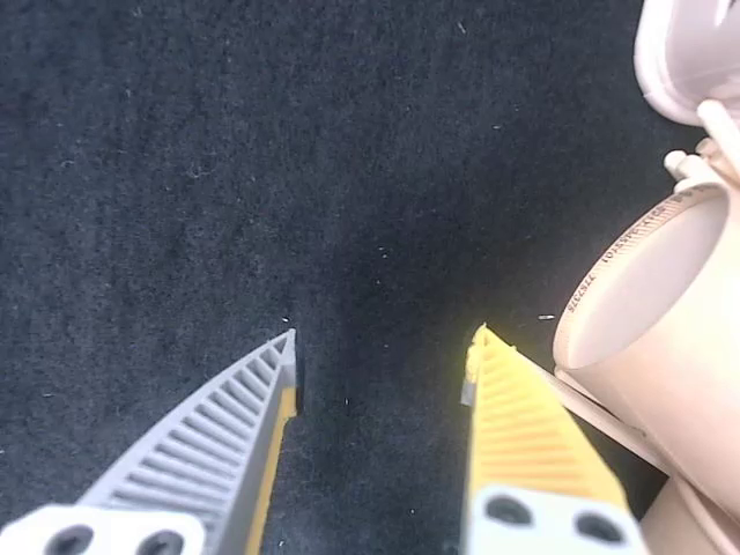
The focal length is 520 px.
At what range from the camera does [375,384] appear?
157 millimetres

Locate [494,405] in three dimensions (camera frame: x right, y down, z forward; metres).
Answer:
(0.027, 0.026, 0.104)

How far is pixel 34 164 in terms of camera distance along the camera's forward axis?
14.5 centimetres

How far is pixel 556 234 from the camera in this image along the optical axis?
0.489ft

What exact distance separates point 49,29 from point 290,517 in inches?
6.09

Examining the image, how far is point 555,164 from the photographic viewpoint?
146mm

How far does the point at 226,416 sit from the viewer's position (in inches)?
3.76

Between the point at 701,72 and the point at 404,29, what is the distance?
7.5 cm

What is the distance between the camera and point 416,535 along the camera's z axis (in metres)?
0.165

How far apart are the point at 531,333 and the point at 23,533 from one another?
12.9 cm

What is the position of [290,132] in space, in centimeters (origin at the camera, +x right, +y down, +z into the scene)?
(-1.8, -3.8, 14.4)

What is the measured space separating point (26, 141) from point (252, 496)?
0.117 m

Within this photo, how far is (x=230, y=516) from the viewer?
0.075m

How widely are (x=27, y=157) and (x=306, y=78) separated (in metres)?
0.080

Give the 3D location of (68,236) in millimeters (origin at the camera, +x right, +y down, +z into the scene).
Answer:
(-81, -10, 148)

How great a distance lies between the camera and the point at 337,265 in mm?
150

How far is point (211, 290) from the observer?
0.151 meters

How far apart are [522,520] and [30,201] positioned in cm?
14.5
